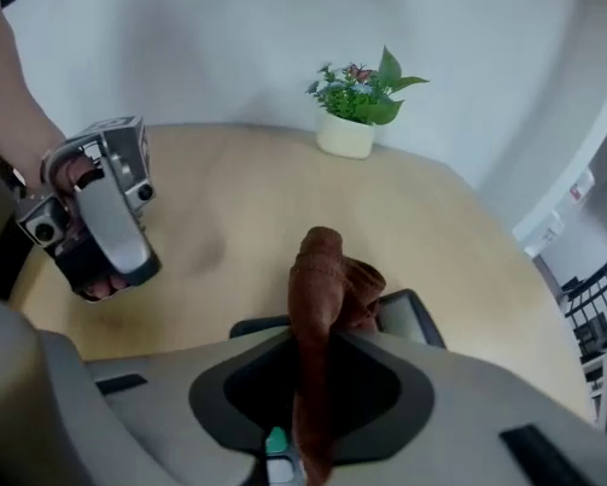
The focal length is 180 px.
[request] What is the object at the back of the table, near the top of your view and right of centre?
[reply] a potted plant
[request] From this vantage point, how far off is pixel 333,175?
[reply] 30.5 centimetres.
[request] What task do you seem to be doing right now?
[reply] handling a brown cloth
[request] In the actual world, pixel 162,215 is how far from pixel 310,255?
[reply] 20.0 centimetres.
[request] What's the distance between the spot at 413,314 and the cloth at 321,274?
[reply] 8.2 centimetres.
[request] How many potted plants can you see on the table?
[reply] one
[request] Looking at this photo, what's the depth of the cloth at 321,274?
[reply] 10.1 centimetres.
